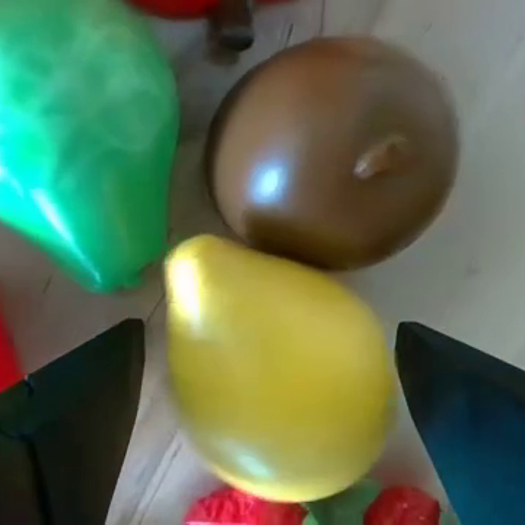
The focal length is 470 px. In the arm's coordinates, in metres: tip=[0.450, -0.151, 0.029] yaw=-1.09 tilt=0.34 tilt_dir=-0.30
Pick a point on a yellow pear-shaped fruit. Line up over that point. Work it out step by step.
Yellow pear-shaped fruit: pixel (274, 365)
Spot straight below the gripper: (269, 349)
Error right in the picture: about -0.008 m
Error up in the picture: about 0.006 m, ignoring height (the point only appears below the landing spot because of the viewpoint)
Picture right, in the arm's axes = (cos(yaw), sin(yaw)) = (cos(-1.09), sin(-1.09)) = (0.462, -0.887)
Picture up, in the arm's axes = (-sin(yaw), cos(yaw)) = (0.887, 0.462)
Move = error right * picture right + error up * picture up = -0.008 * (0.462, -0.887) + 0.006 * (0.887, 0.462) = (0.002, 0.010) m
Target = tip + move = (0.450, -0.151) + (0.002, 0.010) = (0.452, -0.141) m
Distance to move = sqrt(0.002^2 + 0.010^2) = 0.010 m
Lined up to begin with (within 0.02 m)? 0.010 < 0.02, so yes
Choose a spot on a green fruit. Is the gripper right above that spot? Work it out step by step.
Green fruit: pixel (56, 131)
Spot straight below the gripper: (269, 349)
Error right in the picture: about -0.043 m
Error up in the picture: about 0.045 m
Picture right, in the arm's axes = (cos(yaw), sin(yaw)) = (cos(-1.09), sin(-1.09)) = (0.462, -0.887)
Picture up, in the arm's axes = (-sin(yaw), cos(yaw)) = (0.887, 0.462)
Move = error right * picture right + error up * picture up = -0.043 * (0.462, -0.887) + 0.045 * (0.887, 0.462) = (0.020, 0.059) m
Target = tip + move = (0.450, -0.151) + (0.020, 0.059) = (0.470, -0.092) m
Distance to move = sqrt(0.020^2 + 0.059^2) = 0.062 m
Lined up (within 0.02 m)? 0.062 >= 0.02, so no
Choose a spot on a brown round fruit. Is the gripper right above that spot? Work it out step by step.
Brown round fruit: pixel (334, 146)
Spot straight below the gripper: (269, 349)
Error right in the picture: about 0.000 m
Error up in the picture: about 0.042 m
Picture right, in the arm's axes = (cos(yaw), sin(yaw)) = (cos(-1.09), sin(-1.09)) = (0.462, -0.887)
Picture up, in the arm's axes = (-sin(yaw), cos(yaw)) = (0.887, 0.462)
Move = error right * picture right + error up * picture up = 0.000 * (0.462, -0.887) + 0.042 * (0.887, 0.462) = (0.037, 0.019) m
Target = tip + move = (0.450, -0.151) + (0.037, 0.019) = (0.487, -0.132) m
Distance to move = sqrt(0.037^2 + 0.019^2) = 0.042 m
Lined up (within 0.02 m)? 0.042 >= 0.02, so no
